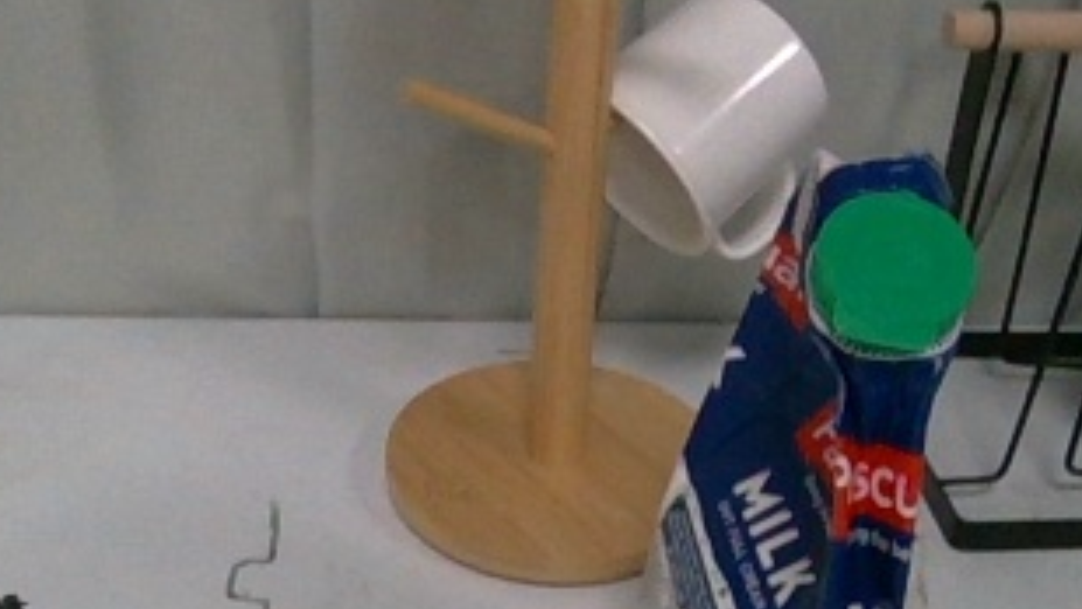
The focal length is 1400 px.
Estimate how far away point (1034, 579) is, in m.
0.491
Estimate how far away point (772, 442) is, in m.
0.340
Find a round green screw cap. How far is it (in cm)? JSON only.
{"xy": [891, 260], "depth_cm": 26.7}
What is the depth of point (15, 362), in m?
0.595
